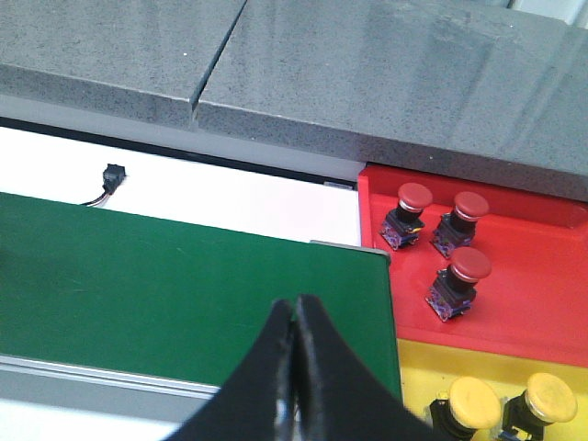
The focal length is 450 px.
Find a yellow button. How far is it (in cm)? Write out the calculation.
Pixel: (474, 404)
Opposite edges: (449, 402), (499, 402)
Span in the image = 499 − 449 = 50 px
True span ≈ 3.7 cm
Depth = focal length × true span ÷ span in the image = 450 × 3.7 ÷ 50 = 33.3 cm
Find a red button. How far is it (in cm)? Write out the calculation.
Pixel: (470, 264)
Opposite edges: (451, 265), (491, 265)
Span in the image = 491 − 451 = 40 px
True span ≈ 3.6 cm
Depth = focal length × true span ÷ span in the image = 450 × 3.6 ÷ 40 = 40.5 cm
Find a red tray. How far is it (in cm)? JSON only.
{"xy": [527, 312], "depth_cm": 49.3}
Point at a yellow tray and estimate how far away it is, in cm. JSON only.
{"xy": [429, 367], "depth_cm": 42.3}
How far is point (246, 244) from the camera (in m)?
0.411
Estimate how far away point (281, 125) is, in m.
0.535
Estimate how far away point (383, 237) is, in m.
0.543
